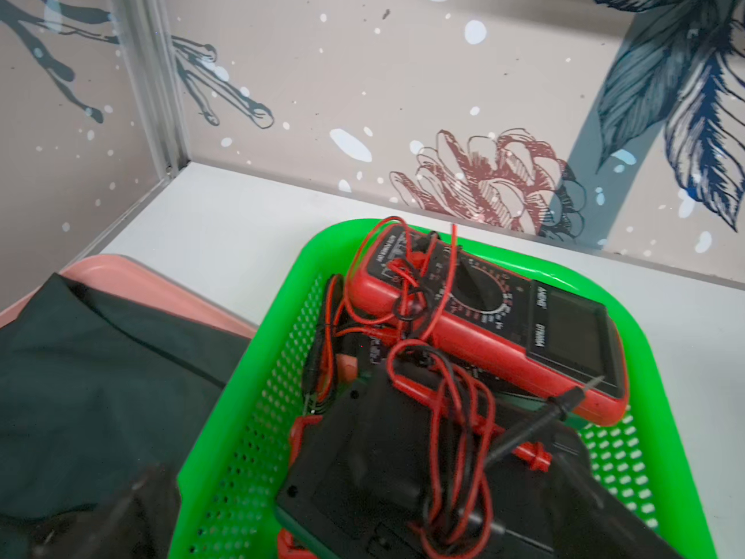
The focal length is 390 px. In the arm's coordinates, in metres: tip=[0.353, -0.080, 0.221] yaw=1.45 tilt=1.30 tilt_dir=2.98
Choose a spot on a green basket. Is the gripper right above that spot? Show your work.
Green basket: at (235, 468)
Where the gripper would land: below the picture
Error right in the picture ≈ -0.056 m
Error up in the picture ≈ 0.049 m
Picture right, in the arm's axes = (cos(yaw), sin(yaw)) = (cos(1.45), sin(1.45)) = (0.121, 0.993)
Picture up, in the arm's axes = (-sin(yaw), cos(yaw)) = (-0.993, 0.121)
Move = error right · picture right + error up · picture up = -0.056 · (0.121, 0.993) + 0.049 · (-0.993, 0.121) = (-0.055, -0.050) m
Goal = tip + move = (0.353, -0.080) + (-0.055, -0.050) = (0.298, -0.130) m
Distance to move = √((-0.055)² + (-0.050)²) = 0.074 m
Lined up (within 0.02 m)? 0.074 ≥ 0.02, so no
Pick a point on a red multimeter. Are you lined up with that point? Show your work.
Red multimeter: at (535, 333)
Where the gripper would land: below the picture
Error right in the picture ≈ 0.125 m
Error up in the picture ≈ 0.117 m
Picture right, in the arm's axes = (cos(yaw), sin(yaw)) = (cos(1.45), sin(1.45)) = (0.121, 0.993)
Picture up, in the arm's axes = (-sin(yaw), cos(yaw)) = (-0.993, 0.121)
Move = error right · picture right + error up · picture up = 0.125 · (0.121, 0.993) + 0.117 · (-0.993, 0.121) = (-0.101, 0.138) m
Goal = tip + move = (0.353, -0.080) + (-0.101, 0.138) = (0.252, 0.058) m
Distance to move = √((-0.101)² + 0.138²) = 0.171 m
Lined up (within 0.02 m)? 0.171 ≥ 0.02, so no
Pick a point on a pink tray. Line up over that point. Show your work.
Pink tray: at (112, 273)
Where the gripper would land: below the picture
Error right in the picture ≈ -0.231 m
Error up in the picture ≈ 0.245 m
Picture right, in the arm's axes = (cos(yaw), sin(yaw)) = (cos(1.45), sin(1.45)) = (0.121, 0.993)
Picture up, in the arm's axes = (-sin(yaw), cos(yaw)) = (-0.993, 0.121)
Move = error right · picture right + error up · picture up = -0.231 · (0.121, 0.993) + 0.245 · (-0.993, 0.121) = (-0.271, -0.200) m
Goal = tip + move = (0.353, -0.080) + (-0.271, -0.200) = (0.082, -0.280) m
Distance to move = √((-0.271)² + (-0.200)²) = 0.337 m
Lined up to begin with (within 0.02 m)? 0.337 ≥ 0.02, so no
